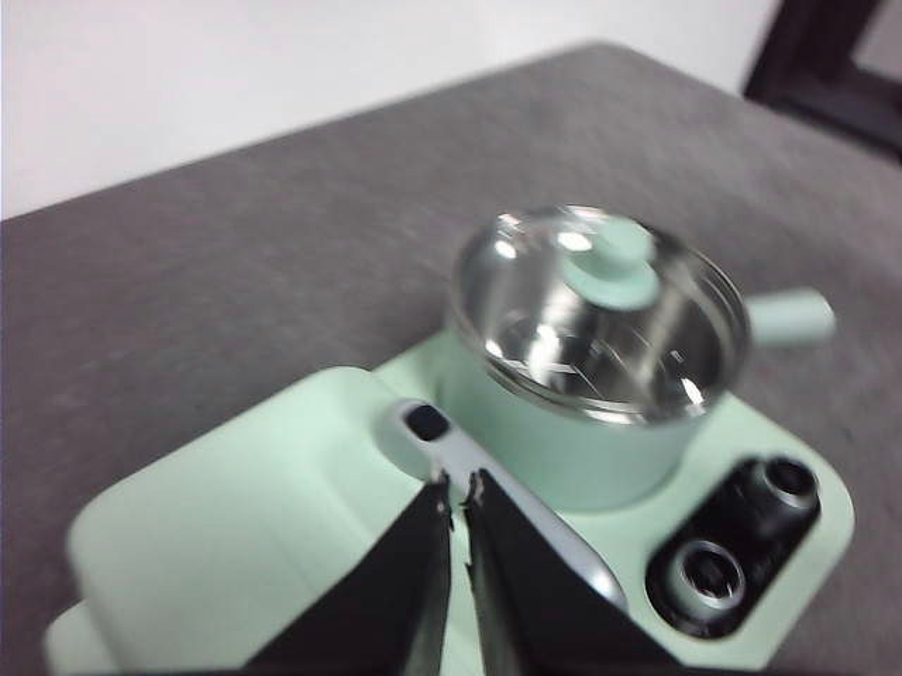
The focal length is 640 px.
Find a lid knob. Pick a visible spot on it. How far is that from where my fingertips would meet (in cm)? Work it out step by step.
Where the fingertips would meet: pixel (466, 492), depth ≈ 12.3 cm
Lid knob: pixel (612, 275), depth ≈ 31.2 cm
Forward = object depth − fingertip depth = 31.2 − 12.3 = 18.9 cm
Right of the fingertips ≈ 7.3 cm
Down from the fingertips ≈ -6.1 cm
Total distance = √(forward² + right² + down²) = √(18.9² + 7.3² + (-6.1)²) = 21.2 cm
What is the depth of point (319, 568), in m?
0.28
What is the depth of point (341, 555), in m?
0.28
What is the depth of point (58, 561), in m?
0.36
